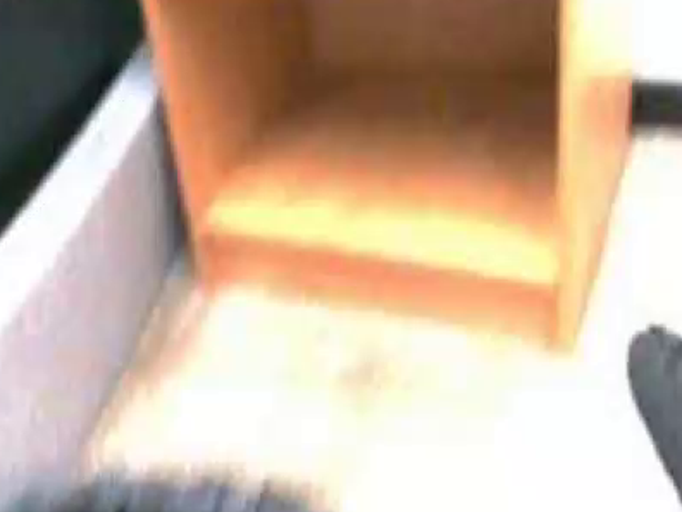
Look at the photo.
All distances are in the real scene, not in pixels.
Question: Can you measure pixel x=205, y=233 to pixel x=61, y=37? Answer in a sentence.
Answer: A string stretched from pixel x=205, y=233 to pixel x=61, y=37 would measure 9.0 in.

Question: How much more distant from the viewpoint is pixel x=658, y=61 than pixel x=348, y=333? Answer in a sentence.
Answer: Measured from the camera, pixel x=658, y=61 sits behind pixel x=348, y=333 by 5.3 in.

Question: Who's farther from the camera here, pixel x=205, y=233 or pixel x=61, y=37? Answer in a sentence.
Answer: Seen from the camera, of pixel x=205, y=233 and pixel x=61, y=37 the further one is pixel x=205, y=233.

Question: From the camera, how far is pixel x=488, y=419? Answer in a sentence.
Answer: The distance between the lens and pixel x=488, y=419 is 29.6 in.

